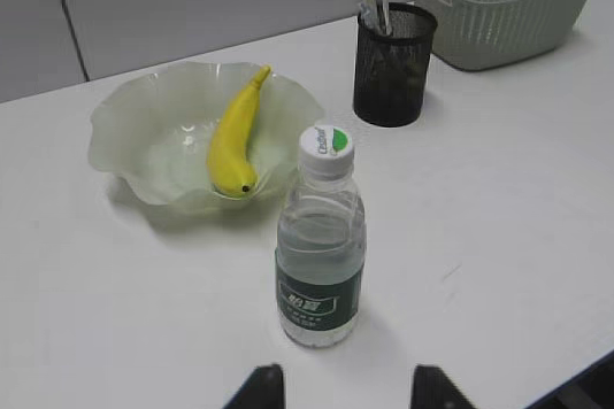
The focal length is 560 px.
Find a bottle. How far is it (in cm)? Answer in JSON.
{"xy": [322, 230], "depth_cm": 33.4}
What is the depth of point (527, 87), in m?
0.68
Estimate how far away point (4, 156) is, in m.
0.56
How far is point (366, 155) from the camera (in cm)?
58.1
